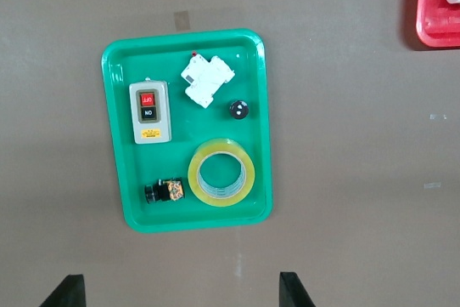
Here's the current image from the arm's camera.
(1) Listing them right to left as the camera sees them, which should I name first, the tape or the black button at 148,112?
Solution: the tape
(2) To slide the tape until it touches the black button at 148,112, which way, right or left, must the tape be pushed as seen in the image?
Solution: left
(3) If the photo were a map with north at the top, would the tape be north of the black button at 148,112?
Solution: no
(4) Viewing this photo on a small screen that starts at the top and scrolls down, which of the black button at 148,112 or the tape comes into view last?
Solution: the tape
